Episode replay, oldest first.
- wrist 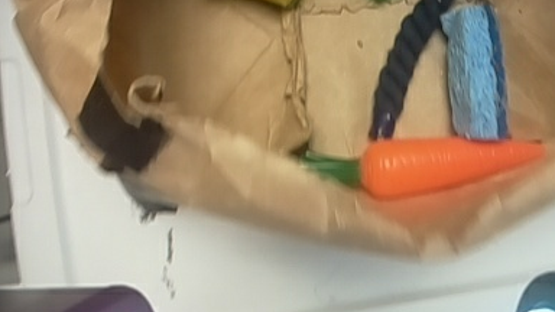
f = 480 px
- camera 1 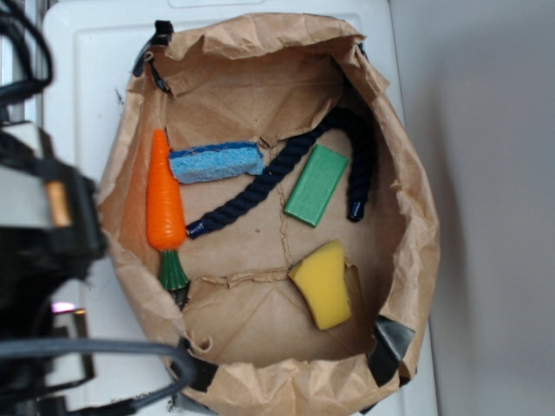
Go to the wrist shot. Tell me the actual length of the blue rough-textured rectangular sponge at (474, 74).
about 0.067 metres
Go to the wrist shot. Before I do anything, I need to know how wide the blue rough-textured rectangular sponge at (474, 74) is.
about 0.028 metres
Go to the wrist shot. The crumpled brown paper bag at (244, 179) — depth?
about 0.138 metres
